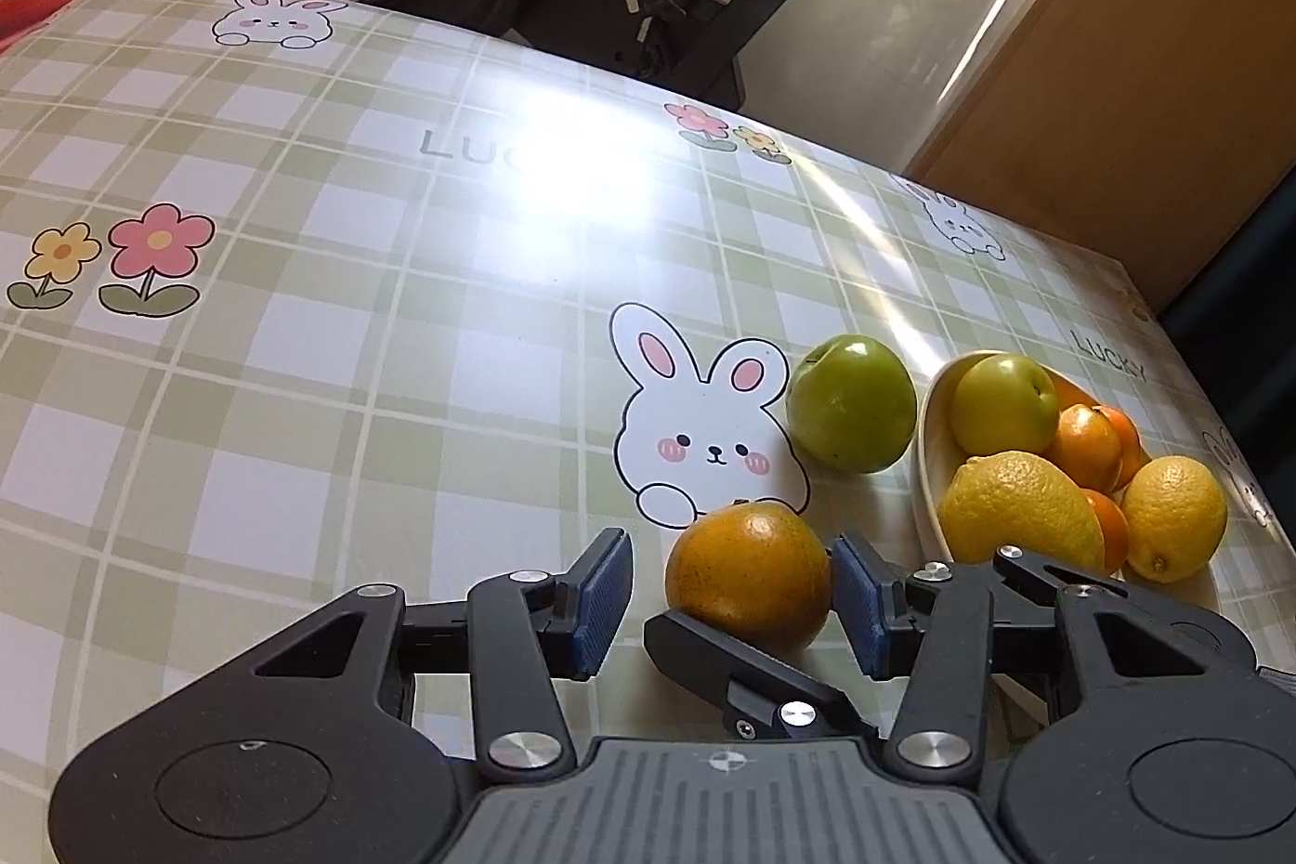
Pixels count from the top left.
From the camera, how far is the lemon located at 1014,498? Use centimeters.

20.0 centimeters

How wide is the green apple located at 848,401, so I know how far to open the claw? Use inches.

1.8 inches

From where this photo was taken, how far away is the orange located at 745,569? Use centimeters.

14.3 centimeters

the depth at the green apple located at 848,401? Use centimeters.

21.9 centimeters

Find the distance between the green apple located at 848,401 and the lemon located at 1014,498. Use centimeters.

6.1 centimeters

